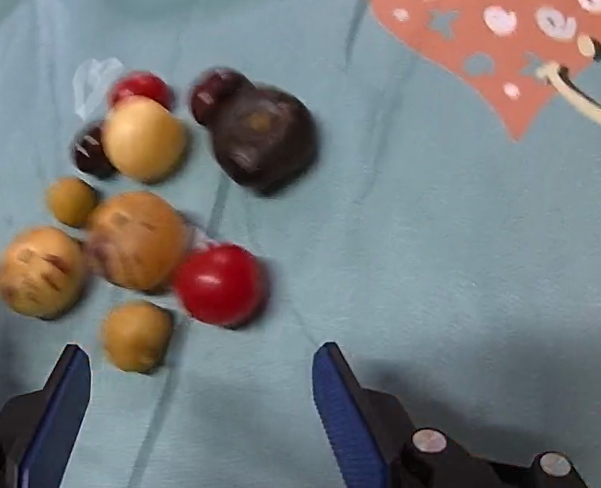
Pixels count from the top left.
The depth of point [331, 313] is 16.0cm.
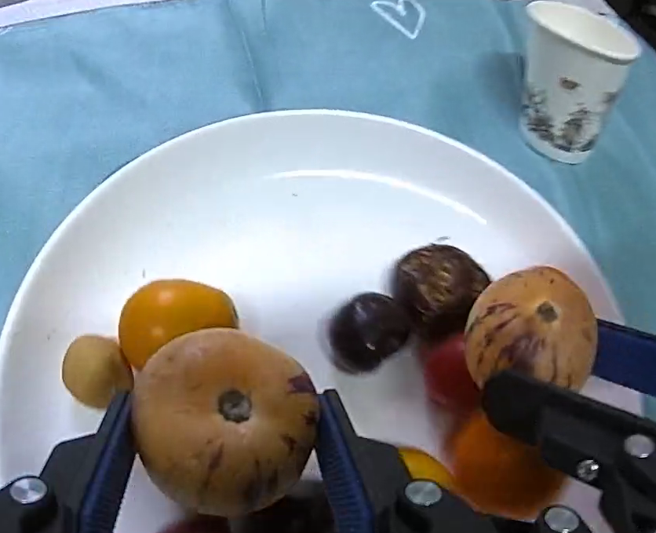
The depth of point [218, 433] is 9.4cm.
